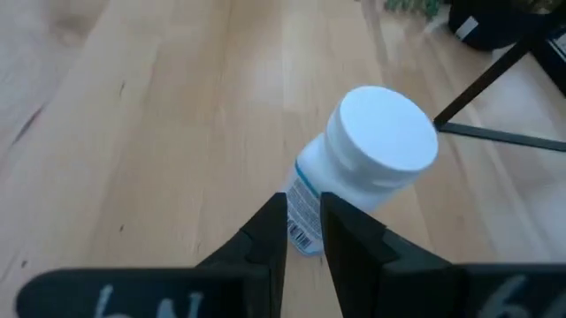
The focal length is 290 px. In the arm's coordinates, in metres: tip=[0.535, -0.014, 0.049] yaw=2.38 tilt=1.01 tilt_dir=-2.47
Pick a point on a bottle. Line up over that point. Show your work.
Bottle: pixel (371, 168)
Spot straight below the gripper: (309, 203)
Gap right in the picture ≈ 0.014 m
Gap up in the picture ≈ 0.002 m
Picture right, in the arm's axes = (cos(yaw), sin(yaw)) = (cos(2.38), sin(2.38)) = (-0.724, 0.690)
Picture up, in the arm's axes = (-sin(yaw), cos(yaw)) = (-0.690, -0.724)
Move = gap right · picture right + gap up · picture up = 0.014 · (-0.724, 0.690) + 0.002 · (-0.690, -0.724) = (-0.012, 0.008) m
New position = tip + move = (0.535, -0.014) + (-0.012, 0.008) = (0.523, -0.006) m
Distance to move = √((-0.012)² + 0.008²) = 0.014 m
Already lined up (within 0.02 m)? 0.014 < 0.02, so yes
